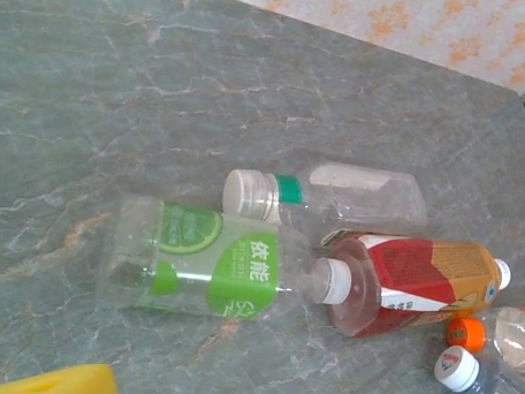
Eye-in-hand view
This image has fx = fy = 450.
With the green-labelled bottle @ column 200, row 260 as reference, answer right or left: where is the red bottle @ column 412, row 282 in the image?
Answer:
Right.
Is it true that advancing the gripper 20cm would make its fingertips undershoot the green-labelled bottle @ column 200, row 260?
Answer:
No.
